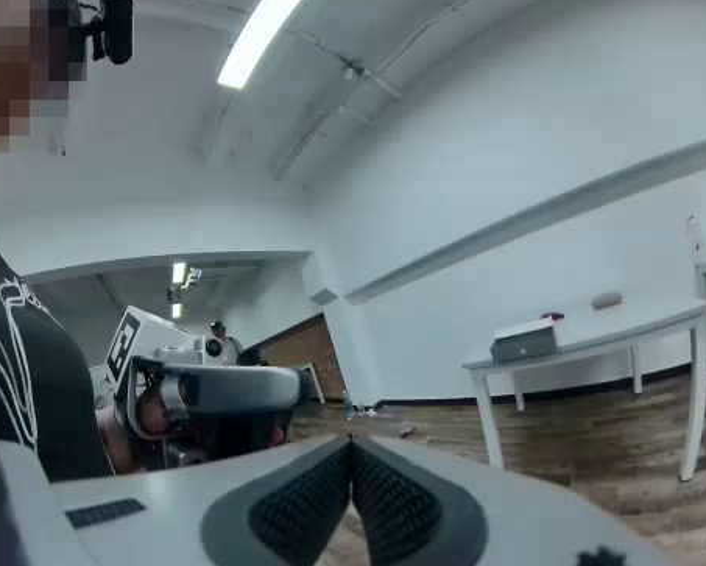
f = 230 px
From the viewpoint of this photo, the spot at (555, 278) is 143 centimeters away.
For the spot at (471, 384) versus the spot at (259, 348), the deeper object is the spot at (259, 348).
The spot at (345, 318) has a depth from the camera of 268 centimeters.
The distance from the camera to the spot at (416, 365) is 227 centimeters.
The depth of the spot at (368, 159) is 234 centimeters.
